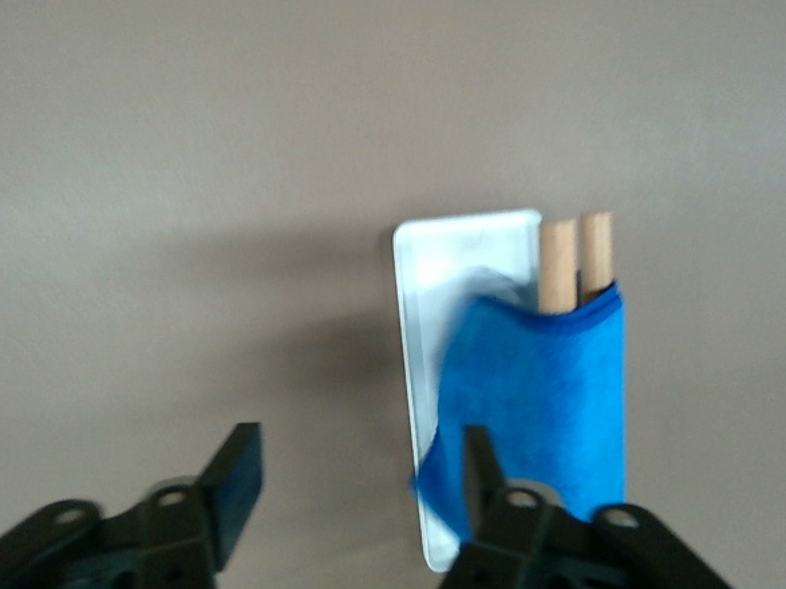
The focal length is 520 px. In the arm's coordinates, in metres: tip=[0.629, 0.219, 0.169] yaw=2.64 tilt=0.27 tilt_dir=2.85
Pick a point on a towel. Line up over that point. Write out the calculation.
Towel: at (540, 378)
Spot straight below the gripper: (306, 363)
Gap right in the image: about 0.092 m
Gap up in the image: about 0.012 m (measured parallel to the ground, though from here the point appears below the landing spot)
Image right, in the arm's axes = (cos(yaw), sin(yaw)) = (cos(2.64), sin(2.64)) = (-0.877, 0.481)
Image up, in the arm's axes = (-sin(yaw), cos(yaw)) = (-0.481, -0.877)
Move = gap right * image right + gap up * image up = 0.092 * (-0.877, 0.481) + 0.012 * (-0.481, -0.877) = (-0.086, 0.034) m
Goal = tip + move = (0.629, 0.219) + (-0.086, 0.034) = (0.543, 0.253) m
Distance to move = sqrt((-0.086)^2 + 0.034^2) = 0.092 m
Already lined up (within 0.02 m)? 0.092 >= 0.02, so no
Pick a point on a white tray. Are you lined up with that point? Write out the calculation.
White tray: at (453, 257)
Spot straight below the gripper: (306, 363)
Gap right in the image: about 0.097 m
Gap up in the image: about 0.066 m
Image right, in the arm's axes = (cos(yaw), sin(yaw)) = (cos(2.64), sin(2.64)) = (-0.877, 0.481)
Image up, in the arm's axes = (-sin(yaw), cos(yaw)) = (-0.481, -0.877)
Move = gap right * image right + gap up * image up = 0.097 * (-0.877, 0.481) + 0.066 * (-0.481, -0.877) = (-0.117, -0.011) m
Goal = tip + move = (0.629, 0.219) + (-0.117, -0.011) = (0.512, 0.208) m
Distance to move = sqrt((-0.117)^2 + (-0.011)^2) = 0.118 m
Lined up (within 0.02 m)? 0.118 >= 0.02, so no
